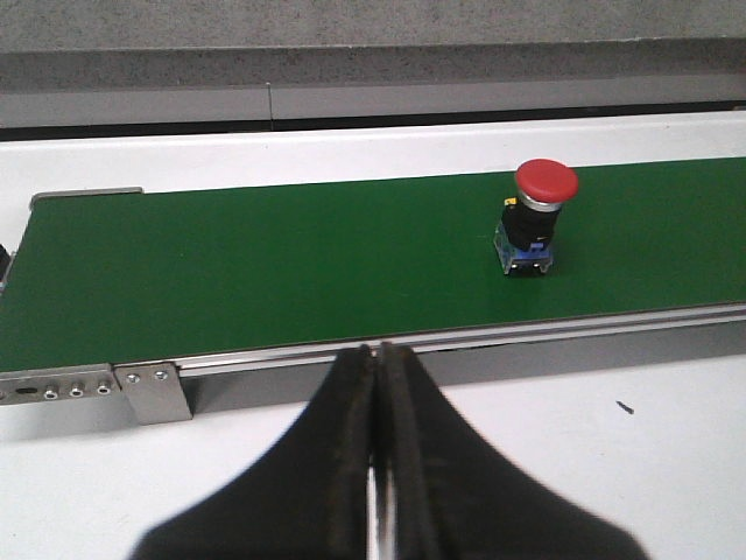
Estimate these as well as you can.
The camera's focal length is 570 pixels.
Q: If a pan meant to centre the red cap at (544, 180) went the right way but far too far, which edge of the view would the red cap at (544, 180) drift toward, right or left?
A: left
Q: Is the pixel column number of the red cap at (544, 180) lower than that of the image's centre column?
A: no
